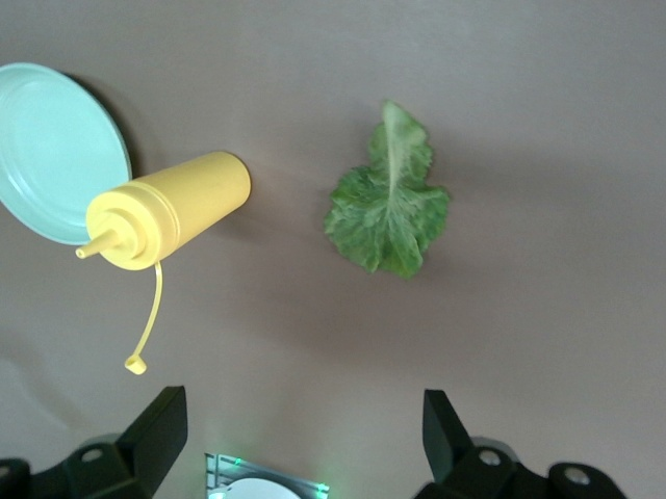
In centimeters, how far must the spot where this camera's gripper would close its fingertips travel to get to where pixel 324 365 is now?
35.3

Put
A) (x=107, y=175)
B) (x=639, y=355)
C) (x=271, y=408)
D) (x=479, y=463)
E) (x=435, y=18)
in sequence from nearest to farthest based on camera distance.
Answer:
(x=479, y=463) < (x=435, y=18) < (x=639, y=355) < (x=107, y=175) < (x=271, y=408)

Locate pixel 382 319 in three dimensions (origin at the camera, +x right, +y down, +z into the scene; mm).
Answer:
(54, 78, 462)

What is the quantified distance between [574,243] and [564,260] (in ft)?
0.062

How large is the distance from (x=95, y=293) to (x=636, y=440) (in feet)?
2.270

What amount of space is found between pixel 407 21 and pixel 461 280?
25.1 centimetres

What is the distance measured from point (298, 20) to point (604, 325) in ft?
1.384

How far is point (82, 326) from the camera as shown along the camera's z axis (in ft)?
1.890

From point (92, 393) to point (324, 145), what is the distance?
54.9 cm

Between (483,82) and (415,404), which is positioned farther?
(415,404)

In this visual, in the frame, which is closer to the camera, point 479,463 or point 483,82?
point 479,463

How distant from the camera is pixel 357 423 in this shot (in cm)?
53.3

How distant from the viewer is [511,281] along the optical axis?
41.1 cm

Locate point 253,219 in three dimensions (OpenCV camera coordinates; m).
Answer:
(-0.091, -0.035, 0.448)

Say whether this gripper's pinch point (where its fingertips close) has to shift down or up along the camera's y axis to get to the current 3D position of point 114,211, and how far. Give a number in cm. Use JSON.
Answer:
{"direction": "up", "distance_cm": 8.7}

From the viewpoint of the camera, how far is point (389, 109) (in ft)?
1.137

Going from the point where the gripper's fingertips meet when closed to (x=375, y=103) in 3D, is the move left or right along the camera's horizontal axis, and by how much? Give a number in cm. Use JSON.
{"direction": "right", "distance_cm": 4.8}

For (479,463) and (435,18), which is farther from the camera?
(435,18)

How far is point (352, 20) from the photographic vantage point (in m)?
0.350

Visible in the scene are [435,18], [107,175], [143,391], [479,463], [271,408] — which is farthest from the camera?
[143,391]

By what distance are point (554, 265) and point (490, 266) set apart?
5.9 cm

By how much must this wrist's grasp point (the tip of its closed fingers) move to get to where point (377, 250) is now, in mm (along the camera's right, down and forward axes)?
(54, -61, 256)

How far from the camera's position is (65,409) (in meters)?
0.661

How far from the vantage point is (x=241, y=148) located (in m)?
0.418

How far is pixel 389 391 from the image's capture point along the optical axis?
0.501 m

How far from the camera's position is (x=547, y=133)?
0.351m

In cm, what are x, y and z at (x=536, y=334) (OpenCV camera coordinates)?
(21.4, 8.8, 42.7)
